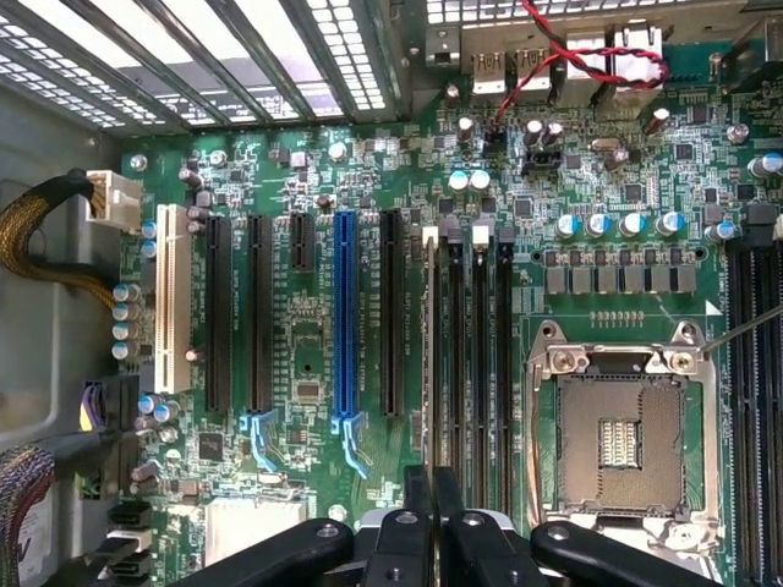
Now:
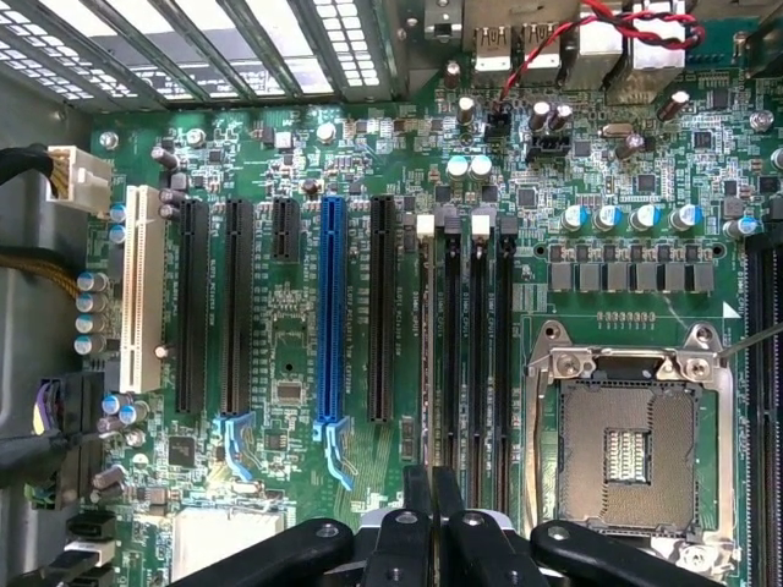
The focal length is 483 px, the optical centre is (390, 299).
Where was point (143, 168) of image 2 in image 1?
[170, 187]
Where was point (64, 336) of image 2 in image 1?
[102, 343]
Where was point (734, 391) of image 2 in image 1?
[717, 383]
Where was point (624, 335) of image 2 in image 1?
[615, 333]
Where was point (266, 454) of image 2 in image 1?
[288, 447]
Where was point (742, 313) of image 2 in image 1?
[723, 310]
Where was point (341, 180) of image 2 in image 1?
[352, 195]
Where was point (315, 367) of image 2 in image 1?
[331, 367]
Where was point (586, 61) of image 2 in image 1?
[574, 84]
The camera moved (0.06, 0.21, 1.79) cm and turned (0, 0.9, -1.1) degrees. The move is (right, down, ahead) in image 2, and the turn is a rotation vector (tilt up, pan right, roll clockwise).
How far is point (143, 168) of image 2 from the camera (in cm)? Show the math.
Same point in image 1: (170, 187)
Lens distortion: small
Without the rotation = (170, 187) rotated by (0, -0.9, 1.1) degrees = (163, 182)
Parallax in x = 163 - 143 = 20 px
Pixels from centre = 163 - 390 = -227 px
Depth = (focal length * move right - pixels from centre * move ahead) / parallax = (483 * 0.06 - (-227) * 1.79) / 20 = (28.98 - (-406.33)) / 20 = 435.31 / 20 = 21.8 cm
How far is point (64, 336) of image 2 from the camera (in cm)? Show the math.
Same point in image 1: (102, 343)
Lens distortion: small
Without the rotation = (102, 343) rotated by (0, -0.9, 1.1) degrees = (91, 338)
Parallax in x = 91 - 64 = 27 px
Pixels from centre = 91 - 390 = -299 px
Depth = (focal length * move right - pixels from centre * move ahead) / parallax = (483 * 0.06 - (-299) * 1.79) / 27 = (28.98 - (-535.21)) / 27 = 564.19 / 27 = 20.9 cm
